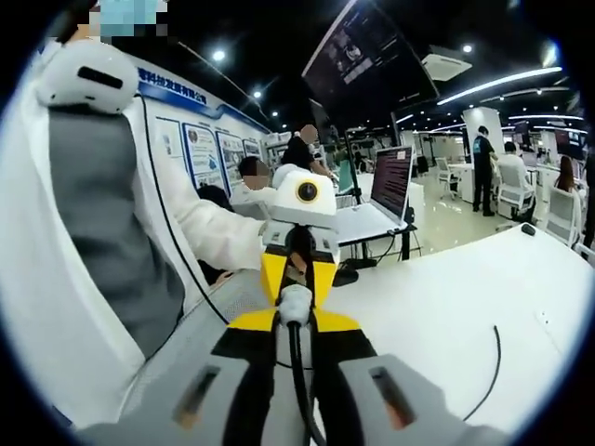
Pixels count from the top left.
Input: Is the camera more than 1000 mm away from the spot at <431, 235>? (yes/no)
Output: yes
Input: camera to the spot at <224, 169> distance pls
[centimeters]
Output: Its depth is about 274.5 cm.
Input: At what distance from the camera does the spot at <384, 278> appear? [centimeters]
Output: 55.2 cm.
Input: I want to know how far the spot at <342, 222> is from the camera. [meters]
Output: It's about 0.700 m away.
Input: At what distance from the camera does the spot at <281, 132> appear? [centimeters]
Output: Approximately 497.9 cm.
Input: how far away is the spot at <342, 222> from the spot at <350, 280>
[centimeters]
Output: roughly 21.8 cm
